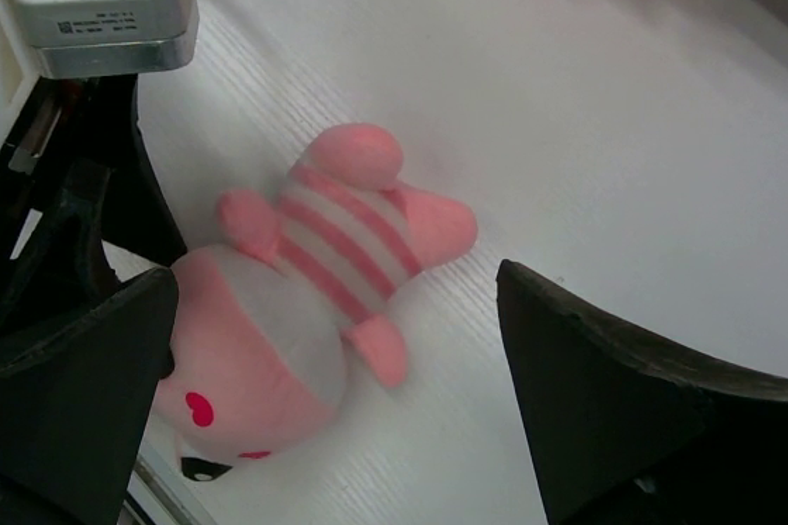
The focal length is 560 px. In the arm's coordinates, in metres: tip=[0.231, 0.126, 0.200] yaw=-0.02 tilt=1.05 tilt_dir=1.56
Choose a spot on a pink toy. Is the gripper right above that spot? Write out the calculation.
Pink toy: pixel (303, 282)
Spot straight below the gripper: (346, 289)
Gap right in the picture: about -0.020 m
Gap up in the picture: about 0.004 m
Picture right, in the arm's axes = (cos(yaw), sin(yaw)) = (cos(-0.02), sin(-0.02)) = (1.000, -0.020)
Picture up, in the arm's axes = (-sin(yaw), cos(yaw)) = (0.020, 1.000)
Move = gap right * picture right + gap up * picture up = -0.020 * (1.000, -0.020) + 0.004 * (0.020, 1.000) = (-0.020, 0.004) m
New position = tip + move = (0.231, 0.126) + (-0.020, 0.004) = (0.211, 0.130) m
Length of the move = sqrt((-0.020)^2 + 0.004^2) = 0.02040 m
Lined up (within 0.02 m)? 0.02040 >= 0.02, so no
